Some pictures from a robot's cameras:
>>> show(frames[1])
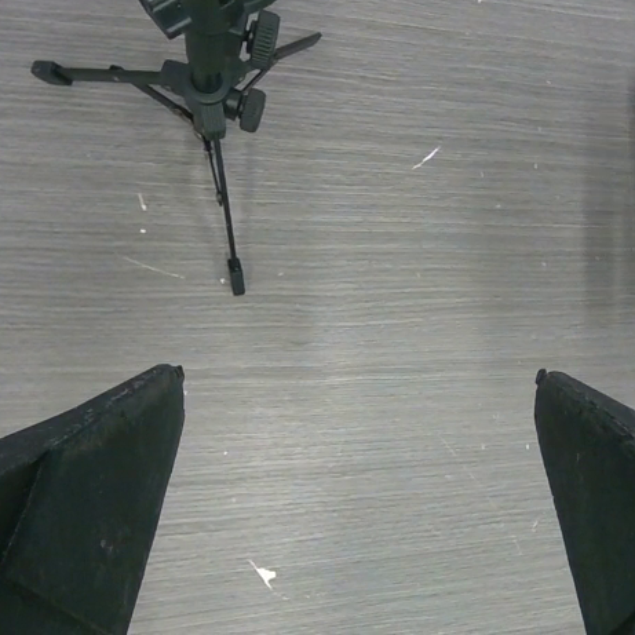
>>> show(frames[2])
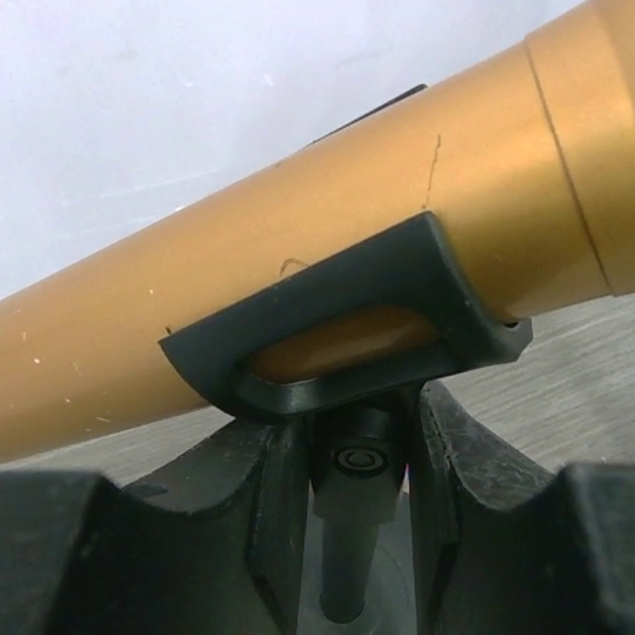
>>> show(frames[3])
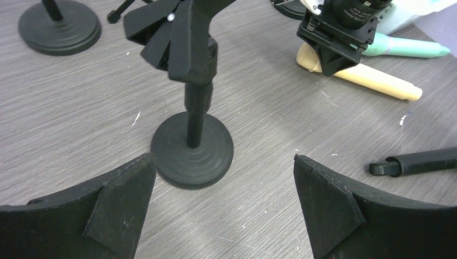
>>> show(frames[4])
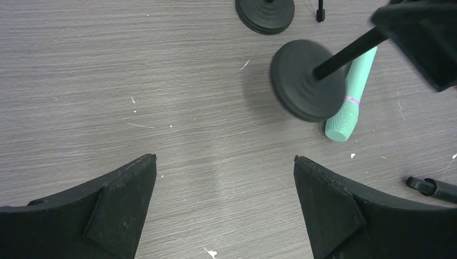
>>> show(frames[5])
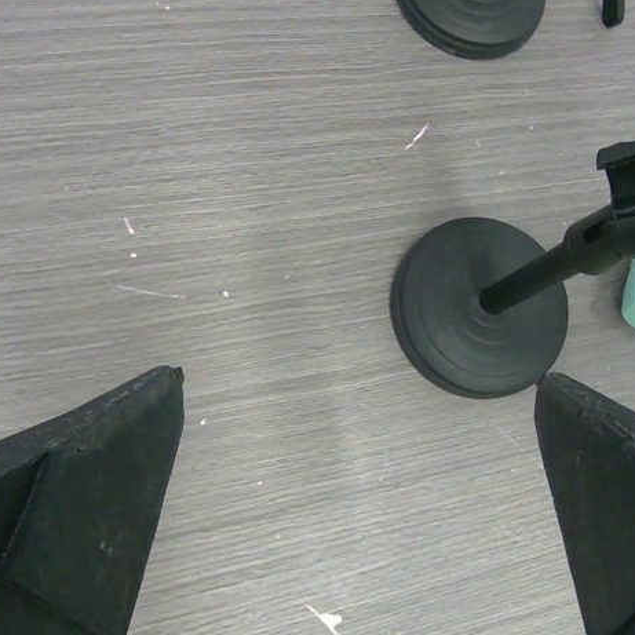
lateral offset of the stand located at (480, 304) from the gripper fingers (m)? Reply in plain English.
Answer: Roughly 0.069 meters to the right.
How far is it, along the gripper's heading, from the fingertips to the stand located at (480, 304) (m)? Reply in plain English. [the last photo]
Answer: That'd be 0.145 meters.
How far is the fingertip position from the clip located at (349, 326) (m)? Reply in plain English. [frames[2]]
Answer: approx 0.072 meters
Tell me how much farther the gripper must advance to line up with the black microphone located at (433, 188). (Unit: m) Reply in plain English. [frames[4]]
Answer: About 0.092 meters along the axis.
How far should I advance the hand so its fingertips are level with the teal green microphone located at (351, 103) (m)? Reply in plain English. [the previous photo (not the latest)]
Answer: 0.190 meters.
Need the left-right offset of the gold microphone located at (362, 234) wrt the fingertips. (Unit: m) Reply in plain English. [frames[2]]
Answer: Best guess: 0.002 meters to the right.
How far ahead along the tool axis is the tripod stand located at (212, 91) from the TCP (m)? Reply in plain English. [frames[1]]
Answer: 0.177 meters from the fingertips.
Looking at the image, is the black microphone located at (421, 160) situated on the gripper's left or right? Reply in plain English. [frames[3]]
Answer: Right, no doubt.
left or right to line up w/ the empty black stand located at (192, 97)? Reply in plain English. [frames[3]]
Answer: left
